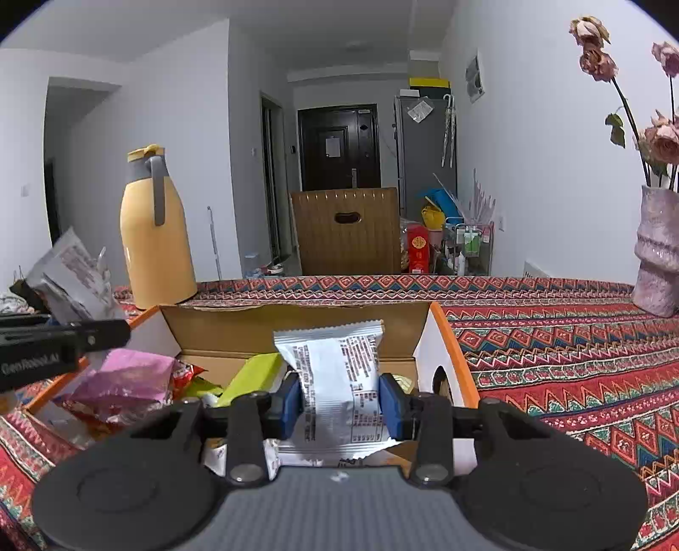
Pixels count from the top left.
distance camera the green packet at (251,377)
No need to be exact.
26 centimetres.
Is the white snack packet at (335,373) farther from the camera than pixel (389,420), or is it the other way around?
The white snack packet at (335,373).
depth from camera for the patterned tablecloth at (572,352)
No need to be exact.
32 centimetres.
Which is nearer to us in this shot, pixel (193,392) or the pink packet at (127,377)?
The pink packet at (127,377).
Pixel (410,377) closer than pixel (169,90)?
Yep.
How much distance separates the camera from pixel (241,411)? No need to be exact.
8 centimetres.
